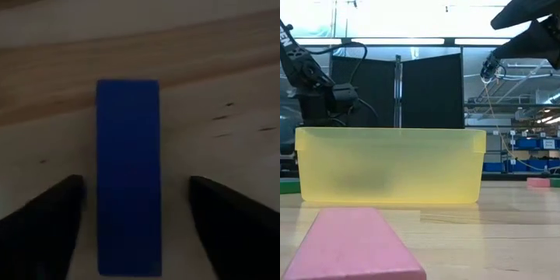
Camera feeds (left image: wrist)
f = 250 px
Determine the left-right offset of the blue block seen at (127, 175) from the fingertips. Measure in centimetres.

0.5 to the left

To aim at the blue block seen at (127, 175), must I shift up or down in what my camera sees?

up

